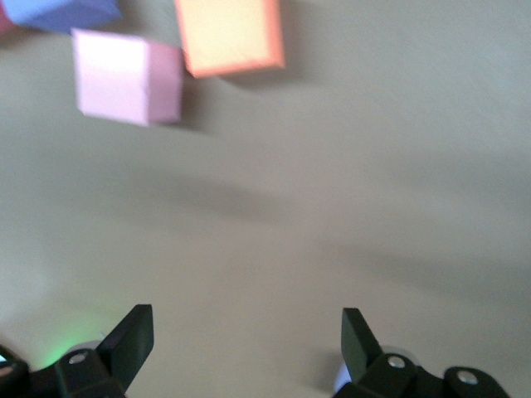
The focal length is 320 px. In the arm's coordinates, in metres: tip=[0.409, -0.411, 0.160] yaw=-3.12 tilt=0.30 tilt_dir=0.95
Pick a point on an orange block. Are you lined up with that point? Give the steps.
Orange block: at (229, 36)
Going straight down, the gripper lands at: (288, 210)
Error right in the image ≈ -0.033 m
Error up in the image ≈ 0.149 m
Image right, in the arm's axes = (cos(yaw), sin(yaw)) = (cos(-3.12), sin(-3.12)) = (-1.000, -0.022)
Image up, in the arm's axes = (-sin(yaw), cos(yaw)) = (0.022, -1.000)
Move = error right × image right + error up × image up = -0.033 × (-1.000, -0.022) + 0.149 × (0.022, -1.000) = (0.036, -0.148) m
Goal = tip + move = (0.409, -0.411) + (0.036, -0.148) = (0.445, -0.559) m
Length of the move = √(0.036² + (-0.148)²) = 0.152 m
Lined up (within 0.02 m)? 0.152 ≥ 0.02, so no
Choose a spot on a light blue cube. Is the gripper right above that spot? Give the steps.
Light blue cube: at (56, 16)
Going straight down, the gripper lands at: (288, 210)
Error right in the image ≈ -0.182 m
Error up in the image ≈ 0.174 m
Image right, in the arm's axes = (cos(yaw), sin(yaw)) = (cos(-3.12), sin(-3.12)) = (-1.000, -0.022)
Image up, in the arm's axes = (-sin(yaw), cos(yaw)) = (0.022, -1.000)
Move = error right × image right + error up × image up = -0.182 × (-1.000, -0.022) + 0.174 × (0.022, -1.000) = (0.186, -0.170) m
Goal = tip + move = (0.409, -0.411) + (0.186, -0.170) = (0.595, -0.581) m
Length of the move = √(0.186² + (-0.170)²) = 0.252 m
Lined up (within 0.02 m)? 0.252 ≥ 0.02, so no
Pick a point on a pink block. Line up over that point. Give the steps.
Pink block: at (128, 75)
Going straight down, the gripper lands at: (288, 210)
Error right in the image ≈ -0.115 m
Error up in the image ≈ 0.127 m
Image right, in the arm's axes = (cos(yaw), sin(yaw)) = (cos(-3.12), sin(-3.12)) = (-1.000, -0.022)
Image up, in the arm's axes = (-sin(yaw), cos(yaw)) = (0.022, -1.000)
Move = error right × image right + error up × image up = -0.115 × (-1.000, -0.022) + 0.127 × (0.022, -1.000) = (0.118, -0.124) m
Goal = tip + move = (0.409, -0.411) + (0.118, -0.124) = (0.527, -0.535) m
Length of the move = √(0.118² + (-0.124)²) = 0.171 m
Lined up already (within 0.02 m)? 0.171 ≥ 0.02, so no
